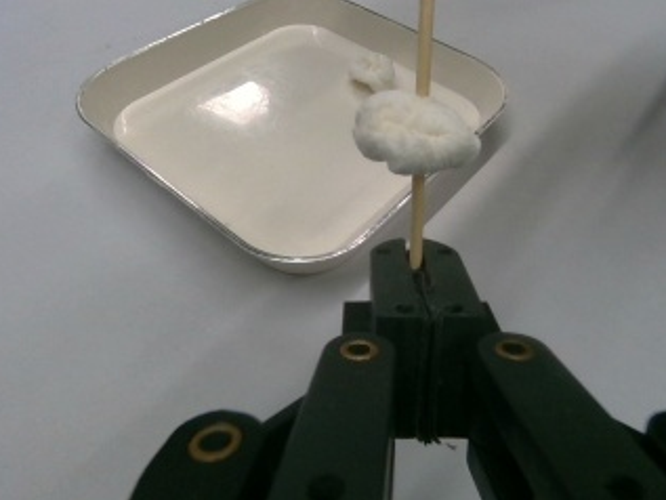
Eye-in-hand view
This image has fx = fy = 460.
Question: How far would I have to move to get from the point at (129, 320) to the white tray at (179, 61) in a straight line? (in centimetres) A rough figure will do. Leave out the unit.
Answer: 14

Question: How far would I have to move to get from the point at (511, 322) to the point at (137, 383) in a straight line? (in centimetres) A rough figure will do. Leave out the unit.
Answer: 12

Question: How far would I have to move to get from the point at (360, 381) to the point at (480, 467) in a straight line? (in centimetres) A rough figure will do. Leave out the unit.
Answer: 3

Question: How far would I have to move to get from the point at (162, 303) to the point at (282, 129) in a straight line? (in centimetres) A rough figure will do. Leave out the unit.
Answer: 10

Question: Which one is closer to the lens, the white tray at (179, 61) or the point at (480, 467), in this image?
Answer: point at (480, 467)

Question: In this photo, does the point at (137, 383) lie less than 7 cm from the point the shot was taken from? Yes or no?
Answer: no

